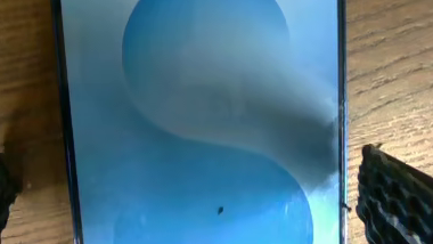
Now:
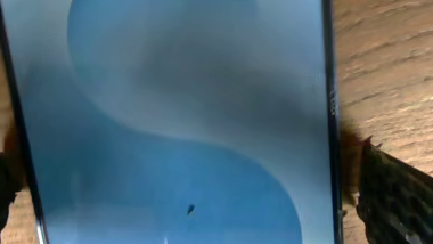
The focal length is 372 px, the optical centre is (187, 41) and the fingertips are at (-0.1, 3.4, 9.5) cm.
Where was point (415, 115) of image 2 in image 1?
[424, 116]
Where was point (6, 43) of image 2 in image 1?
[63, 58]
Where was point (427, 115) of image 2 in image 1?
out of view
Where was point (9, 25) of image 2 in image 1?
[67, 42]
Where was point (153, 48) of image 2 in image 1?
[201, 63]
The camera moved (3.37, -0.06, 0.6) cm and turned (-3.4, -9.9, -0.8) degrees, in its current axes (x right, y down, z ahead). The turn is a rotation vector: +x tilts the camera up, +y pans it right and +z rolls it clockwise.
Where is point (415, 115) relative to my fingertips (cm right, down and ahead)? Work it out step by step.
In image 1: (424, 116)
Lens distortion: small
Without the rotation = (424, 116) rotated by (3.4, 9.9, 0.8) degrees = (522, 106)
Disparity in x = 522 - 415 = 107 px
Pixels from centre = 522 - 187 = 335 px
Depth = (focal length × move right - pixels from centre × move ahead) / disparity = (372 × 3.37 - 335 × 0.6) / 107 = (1253.64 - 201) / 107 = 1052.64 / 107 = 9.8 cm
Right of the camera = (x - centre x) × depth / focal length = (415 - 187) × 9.8 / 372 = 6.0 cm
Down from the camera = (y - centre y) × depth / focal length = (115 - 41) × 9.8 / 372 = 1.9 cm
Offset = (right, down, depth) - fingertips = (6.0, 1.9, 9.8) - (-0.1, 3.4, 9.5) = (6.1, -1.5, 0.3) cm
Between the fingers? no
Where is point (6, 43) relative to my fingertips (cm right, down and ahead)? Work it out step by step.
In image 1: (63, 58)
Lens distortion: small
Without the rotation = (63, 58) rotated by (3.4, 9.9, 0.8) degrees = (131, 34)
Disparity in x = 131 - 6 = 125 px
Pixels from centre = 131 - 187 = -56 px
Depth = (focal length × move right - pixels from centre × move ahead) / disparity = (372 × 3.37 - (-56) × 0.6) / 125 = (1253.64 - (-33.6)) / 125 = 1287.24 / 125 = 10.3 cm
Right of the camera = (x - centre x) × depth / focal length = (6 - 187) × 10.3 / 372 = -5.0 cm
Down from the camera = (y - centre y) × depth / focal length = (43 - 41) × 10.3 / 372 = 0.1 cm
Offset = (right, down, depth) - fingertips = (-5.0, 0.1, 10.3) - (-0.1, 3.4, 9.5) = (-4.9, -3.3, 0.8) cm
Between the fingers? no
